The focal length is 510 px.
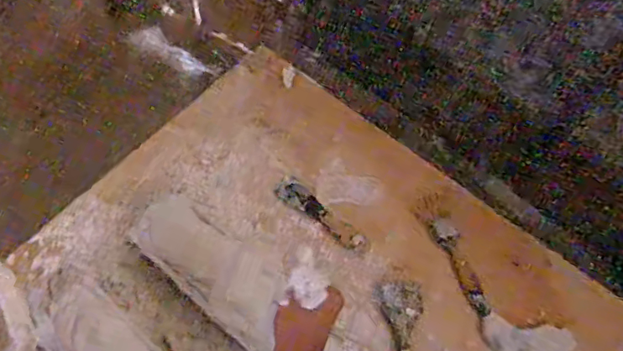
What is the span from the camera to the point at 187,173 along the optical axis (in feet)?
2.839

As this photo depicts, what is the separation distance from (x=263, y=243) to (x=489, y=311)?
1.203ft

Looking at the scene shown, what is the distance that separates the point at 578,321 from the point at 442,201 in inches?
10.60

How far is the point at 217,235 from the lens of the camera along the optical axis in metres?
0.800

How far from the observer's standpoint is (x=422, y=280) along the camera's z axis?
823mm

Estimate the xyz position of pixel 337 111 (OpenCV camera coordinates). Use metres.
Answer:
(0.044, -0.117, 0.931)

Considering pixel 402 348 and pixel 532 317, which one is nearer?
pixel 402 348

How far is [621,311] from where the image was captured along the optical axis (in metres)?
0.779

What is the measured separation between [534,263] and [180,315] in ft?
1.864

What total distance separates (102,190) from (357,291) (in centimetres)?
44.8

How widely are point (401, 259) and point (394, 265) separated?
19mm

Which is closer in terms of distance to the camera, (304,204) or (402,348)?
(402,348)

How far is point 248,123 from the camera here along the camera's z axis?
94.5 centimetres

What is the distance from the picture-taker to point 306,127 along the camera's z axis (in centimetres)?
93.4

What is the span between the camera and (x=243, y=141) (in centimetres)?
92.5

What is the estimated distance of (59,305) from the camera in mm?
686

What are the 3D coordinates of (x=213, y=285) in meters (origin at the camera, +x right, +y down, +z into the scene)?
(-0.148, 0.167, 0.752)

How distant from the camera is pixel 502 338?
0.799 meters

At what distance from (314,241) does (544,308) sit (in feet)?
1.230

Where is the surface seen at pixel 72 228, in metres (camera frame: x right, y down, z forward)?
(-0.387, 0.086, 0.786)
